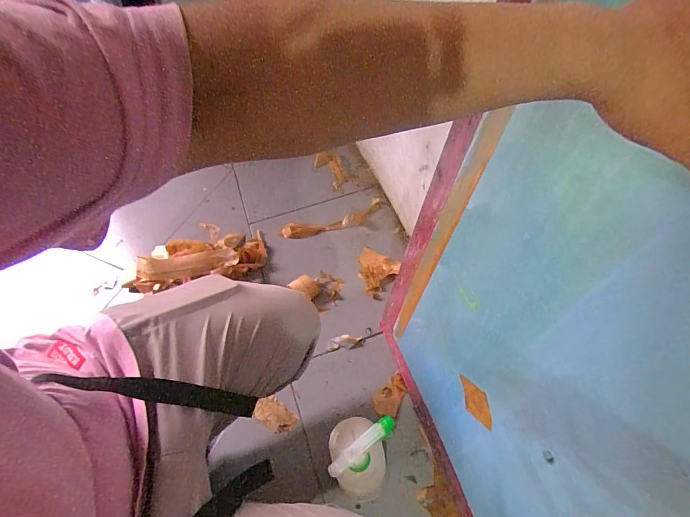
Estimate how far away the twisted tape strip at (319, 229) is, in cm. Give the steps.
Edges: (280, 235), (382, 205)
Actual size ≈ 26.7 cm
Apparent size = √((382 - 280)² + (235 - 205)²) = 106 px
Focal length ≈ 380 px
Distance = focal length × actual size / apparent size = 380 × 26.7 / 106 = 95.7 cm
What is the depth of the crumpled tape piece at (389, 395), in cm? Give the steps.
Edges: (398, 372), (380, 416)
Actual size ≈ 8.7 cm
Apparent size = √((398 - 380)² + (416 - 372)²) = 48 px
Distance = focal length × actual size / apparent size = 380 × 8.7 / 48 = 68.9 cm
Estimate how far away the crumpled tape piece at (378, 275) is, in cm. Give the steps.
Edges: (386, 256), (369, 295)
Actual size ≈ 9.7 cm
Apparent size = √((386 - 369)² + (295 - 256)²) = 43 px
Distance = focal length × actual size / apparent size = 380 × 9.7 / 43 = 85.7 cm
